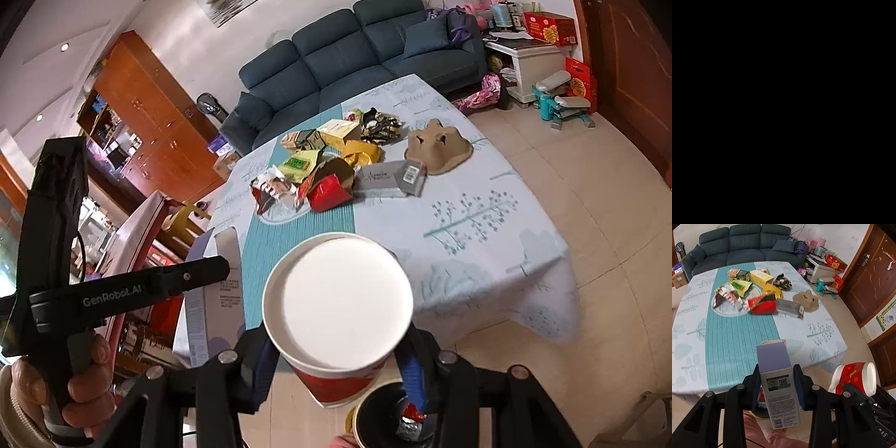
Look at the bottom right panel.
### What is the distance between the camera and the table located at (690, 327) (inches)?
about 10.2 inches

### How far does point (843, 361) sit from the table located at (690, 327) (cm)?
about 135.4 centimetres

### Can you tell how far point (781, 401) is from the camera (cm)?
about 9.7 centimetres

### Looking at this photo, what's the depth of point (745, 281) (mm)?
about 372 millimetres

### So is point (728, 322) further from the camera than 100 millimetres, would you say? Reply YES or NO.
YES

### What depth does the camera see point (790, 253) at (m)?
about 1.372 metres

